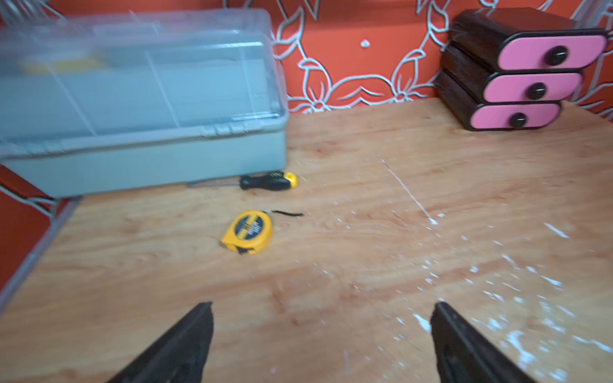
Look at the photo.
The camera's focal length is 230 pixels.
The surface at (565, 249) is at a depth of 0.293 metres.
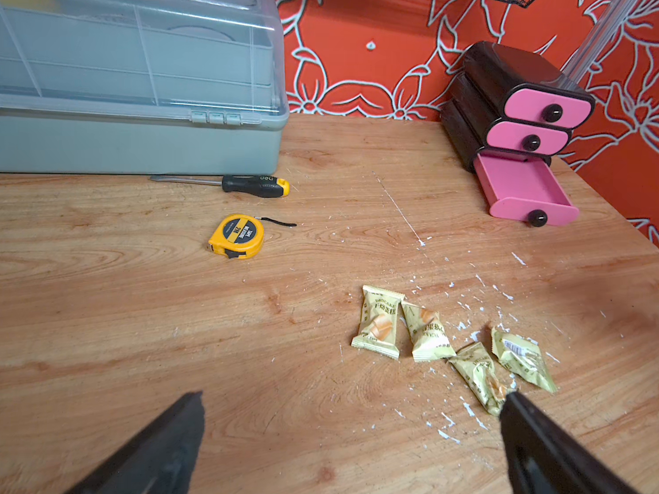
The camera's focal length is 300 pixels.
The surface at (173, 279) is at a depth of 0.357 metres.
